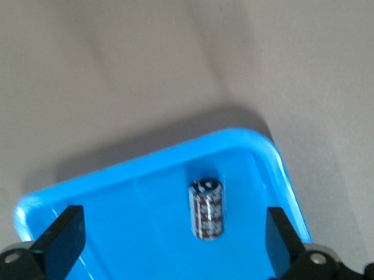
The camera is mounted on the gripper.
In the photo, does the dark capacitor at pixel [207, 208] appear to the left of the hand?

No.

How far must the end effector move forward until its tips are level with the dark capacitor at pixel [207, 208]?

About 9.5 cm along the axis.

